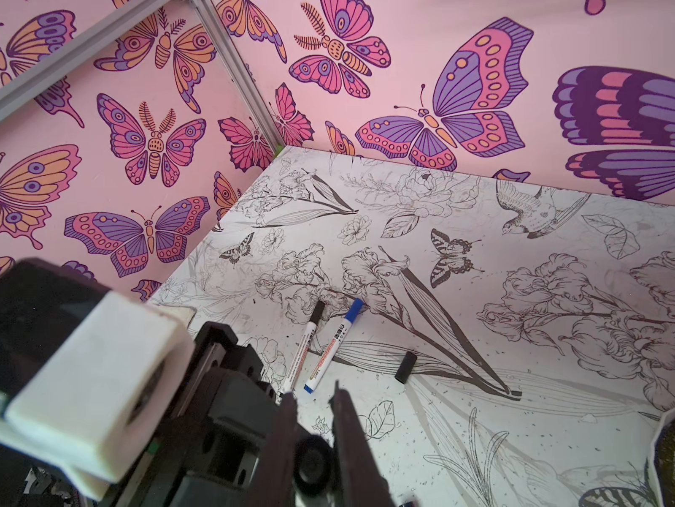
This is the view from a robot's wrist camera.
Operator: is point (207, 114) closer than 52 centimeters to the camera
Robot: no
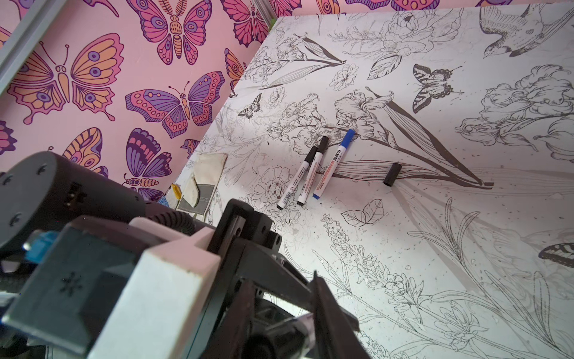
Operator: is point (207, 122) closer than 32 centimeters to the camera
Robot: no
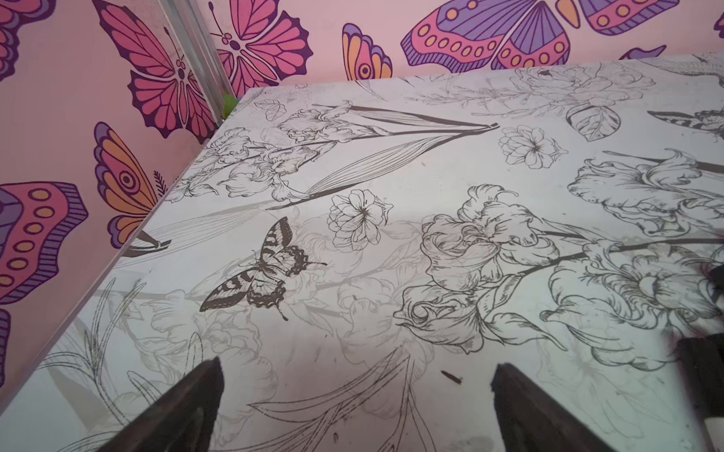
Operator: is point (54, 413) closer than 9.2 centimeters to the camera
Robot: no
